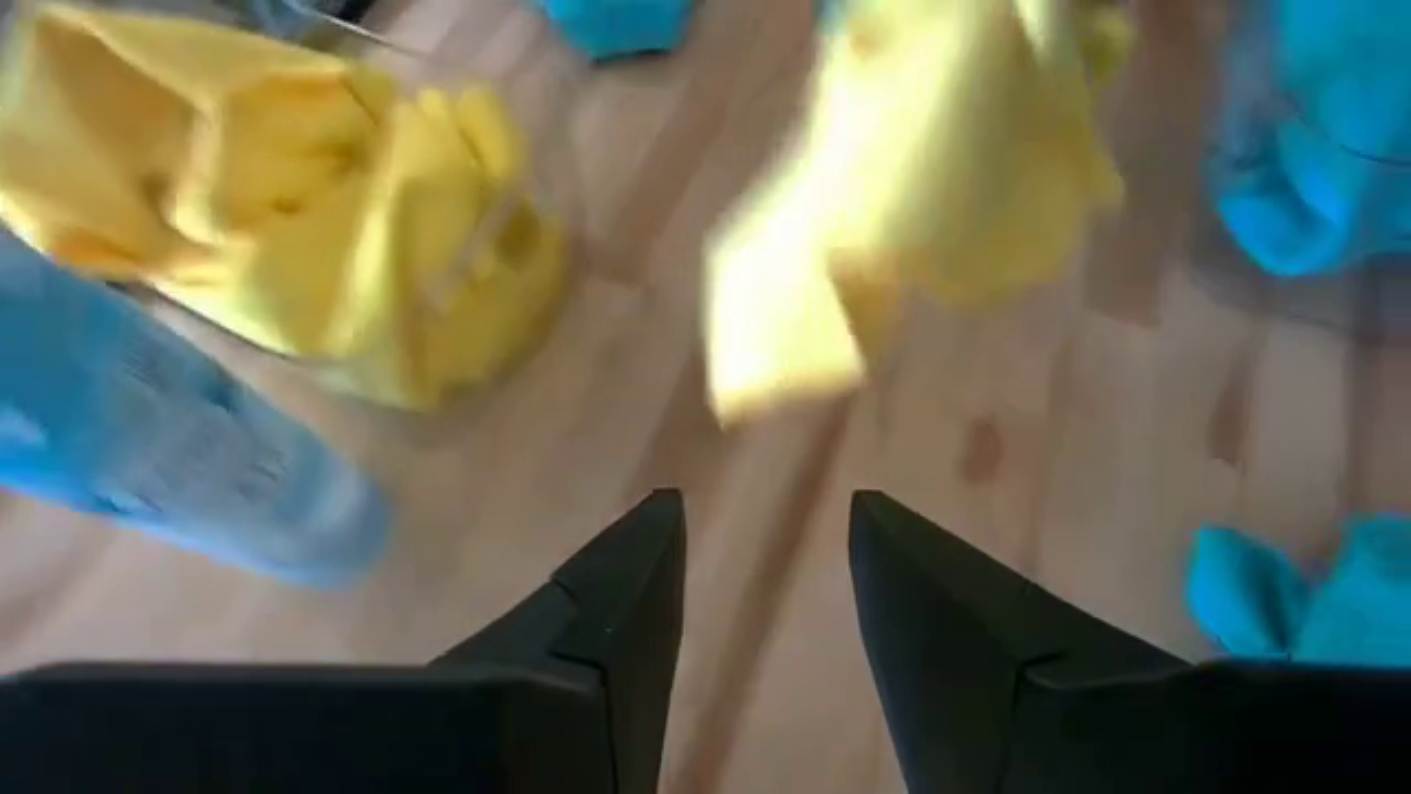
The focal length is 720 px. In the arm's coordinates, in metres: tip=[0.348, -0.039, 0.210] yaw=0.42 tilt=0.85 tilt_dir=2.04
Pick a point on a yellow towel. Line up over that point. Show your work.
Yellow towel: pixel (232, 173)
Spot straight below the gripper: (761, 694)
Gap right in the image ~ -0.212 m
Gap up in the image ~ 0.185 m
Image right, in the arm's axes = (cos(yaw), sin(yaw)) = (cos(0.42), sin(0.42)) = (0.913, 0.408)
Image up, in the arm's axes = (-sin(yaw), cos(yaw)) = (-0.408, 0.913)
Move = gap right * image right + gap up * image up = -0.212 * (0.913, 0.408) + 0.185 * (-0.408, 0.913) = (-0.269, 0.082) m
Goal = tip + move = (0.348, -0.039) + (-0.269, 0.082) = (0.079, 0.043) m
Length of the move = sqrt((-0.269)**2 + 0.082**2) = 0.281 m
Already lined up (within 0.02 m)? 0.281 >= 0.02, so no
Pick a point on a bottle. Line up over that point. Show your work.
Bottle: pixel (144, 440)
Spot straight below the gripper: (761, 694)
Gap right in the image ~ -0.170 m
Gap up in the image ~ 0.049 m
Image right, in the arm's axes = (cos(yaw), sin(yaw)) = (cos(0.42), sin(0.42)) = (0.913, 0.408)
Image up, in the arm's axes = (-sin(yaw), cos(yaw)) = (-0.408, 0.913)
Move = gap right * image right + gap up * image up = -0.170 * (0.913, 0.408) + 0.049 * (-0.408, 0.913) = (-0.175, -0.025) m
Goal = tip + move = (0.348, -0.039) + (-0.175, -0.025) = (0.173, -0.064) m
Length of the move = sqrt((-0.175)**2 + (-0.025)**2) = 0.177 m
Already lined up (within 0.02 m)? 0.177 >= 0.02, so no
